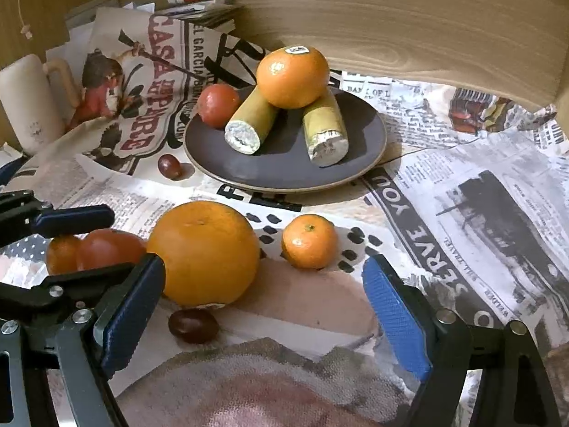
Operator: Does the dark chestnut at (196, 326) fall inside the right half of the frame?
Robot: No
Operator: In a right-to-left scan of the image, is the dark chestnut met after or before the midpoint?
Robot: After
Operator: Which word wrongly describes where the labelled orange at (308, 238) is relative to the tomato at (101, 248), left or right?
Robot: Left
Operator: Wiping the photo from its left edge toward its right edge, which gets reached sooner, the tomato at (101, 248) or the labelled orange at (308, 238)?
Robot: The tomato
